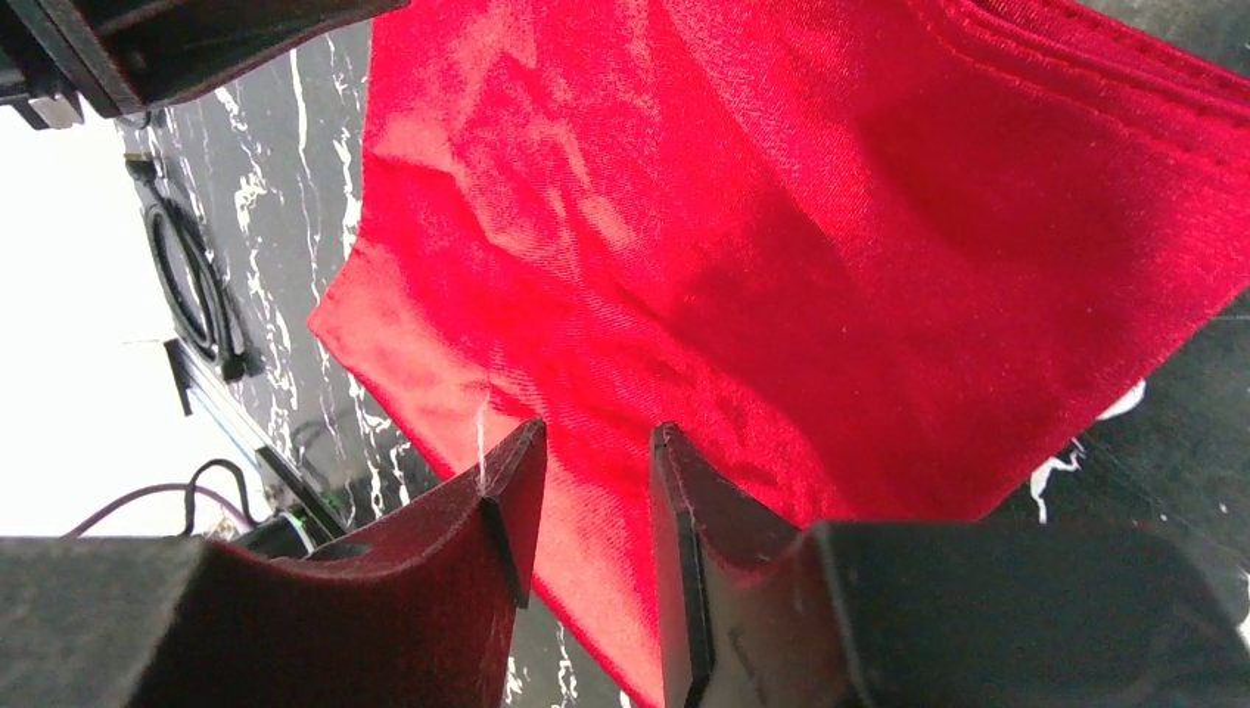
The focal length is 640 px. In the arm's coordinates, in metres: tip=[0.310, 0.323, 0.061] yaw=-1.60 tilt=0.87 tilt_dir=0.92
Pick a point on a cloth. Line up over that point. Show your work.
Cloth: pixel (835, 229)
Spot straight below the gripper: (700, 380)
Error right in the image: about 0.034 m
Error up in the image: about 0.047 m
Image right, in the arm's axes = (cos(yaw), sin(yaw)) = (cos(-1.60), sin(-1.60)) = (-0.029, -1.000)
Image up, in the arm's axes = (-sin(yaw), cos(yaw)) = (1.000, -0.029)
Move = error right * image right + error up * image up = 0.034 * (-0.029, -1.000) + 0.047 * (1.000, -0.029) = (0.046, -0.035) m
Target = tip + move = (0.310, 0.323) + (0.046, -0.035) = (0.356, 0.288) m
Length of the move = sqrt(0.046^2 + (-0.035)^2) = 0.058 m
Lined up to begin with (within 0.02 m)? 0.058 >= 0.02, so no
